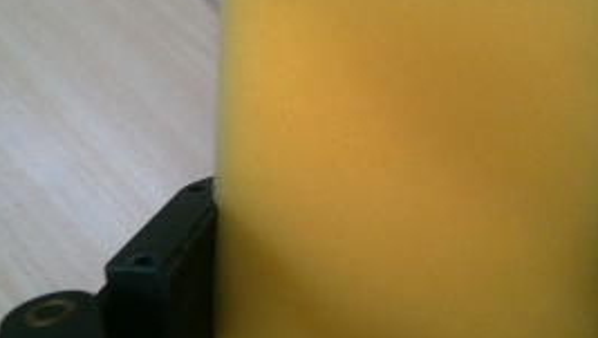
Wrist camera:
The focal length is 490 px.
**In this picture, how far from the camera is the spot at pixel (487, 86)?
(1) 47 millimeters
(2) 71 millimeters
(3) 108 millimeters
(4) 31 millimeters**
(2)

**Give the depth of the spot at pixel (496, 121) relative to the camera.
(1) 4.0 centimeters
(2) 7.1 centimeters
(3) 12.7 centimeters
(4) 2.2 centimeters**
(2)

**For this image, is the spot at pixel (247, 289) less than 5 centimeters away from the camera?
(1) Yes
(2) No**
(2)

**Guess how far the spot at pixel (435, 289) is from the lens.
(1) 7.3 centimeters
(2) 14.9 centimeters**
(1)

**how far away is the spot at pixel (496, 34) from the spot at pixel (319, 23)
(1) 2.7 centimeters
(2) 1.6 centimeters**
(1)

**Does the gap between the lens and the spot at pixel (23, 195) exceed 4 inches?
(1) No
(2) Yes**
(2)

